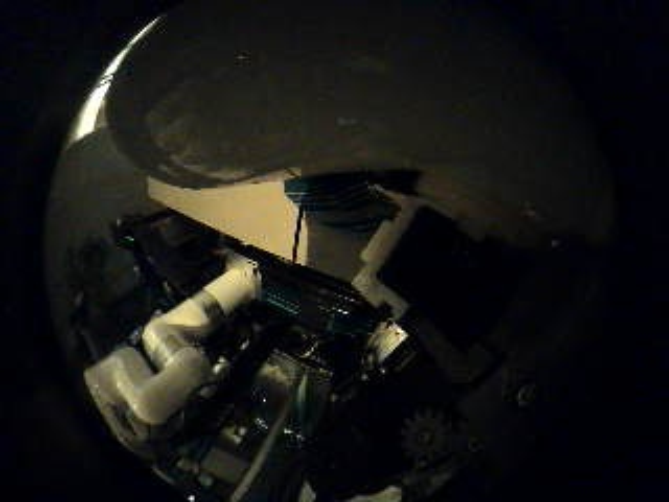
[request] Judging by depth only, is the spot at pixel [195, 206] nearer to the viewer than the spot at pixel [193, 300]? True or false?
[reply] False
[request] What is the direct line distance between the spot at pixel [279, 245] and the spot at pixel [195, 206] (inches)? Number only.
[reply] 16.3
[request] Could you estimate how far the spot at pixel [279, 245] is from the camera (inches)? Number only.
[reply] 13.0
